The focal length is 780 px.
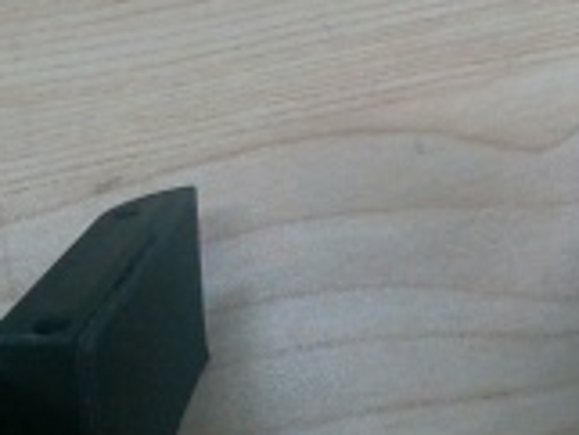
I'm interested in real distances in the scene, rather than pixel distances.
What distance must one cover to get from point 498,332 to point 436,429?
0.63 inches

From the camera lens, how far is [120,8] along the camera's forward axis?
13.8 cm

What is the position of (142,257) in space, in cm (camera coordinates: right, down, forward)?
(-1.4, 0.4, 7.9)

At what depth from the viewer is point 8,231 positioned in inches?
4.68

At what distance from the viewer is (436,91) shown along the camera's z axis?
0.12 metres

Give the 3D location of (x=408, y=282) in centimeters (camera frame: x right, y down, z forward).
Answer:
(1.7, 0.9, 10.9)

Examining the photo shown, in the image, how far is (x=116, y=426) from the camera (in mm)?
70

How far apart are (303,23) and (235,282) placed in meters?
0.05

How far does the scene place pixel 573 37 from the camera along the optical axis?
128mm

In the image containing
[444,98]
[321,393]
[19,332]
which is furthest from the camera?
[444,98]

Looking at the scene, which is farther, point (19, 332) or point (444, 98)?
point (444, 98)

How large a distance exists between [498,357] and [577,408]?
12 mm

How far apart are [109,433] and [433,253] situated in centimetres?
5.7

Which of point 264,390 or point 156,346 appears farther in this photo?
point 264,390

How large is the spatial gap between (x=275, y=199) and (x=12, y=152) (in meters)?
0.04

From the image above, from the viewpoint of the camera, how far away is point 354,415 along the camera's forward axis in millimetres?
101

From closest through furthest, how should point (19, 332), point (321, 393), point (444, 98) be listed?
point (19, 332) < point (321, 393) < point (444, 98)

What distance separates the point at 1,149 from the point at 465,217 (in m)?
0.07

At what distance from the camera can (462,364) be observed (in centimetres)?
10.2

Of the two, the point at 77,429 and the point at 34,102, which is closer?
the point at 77,429

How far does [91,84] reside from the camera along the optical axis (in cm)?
13.1

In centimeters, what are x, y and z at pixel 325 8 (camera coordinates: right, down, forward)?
(0.7, -3.6, 13.5)

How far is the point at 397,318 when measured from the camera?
0.350ft
